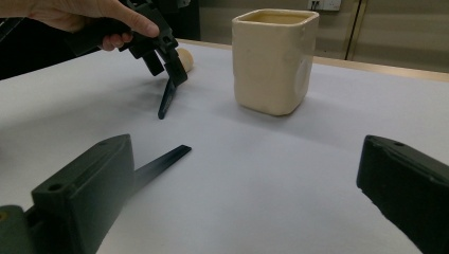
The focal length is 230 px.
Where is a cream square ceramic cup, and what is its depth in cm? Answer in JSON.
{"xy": [273, 33], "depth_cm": 22.7}
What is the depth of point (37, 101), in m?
0.364
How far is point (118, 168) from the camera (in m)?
0.074
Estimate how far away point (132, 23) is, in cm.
27.0
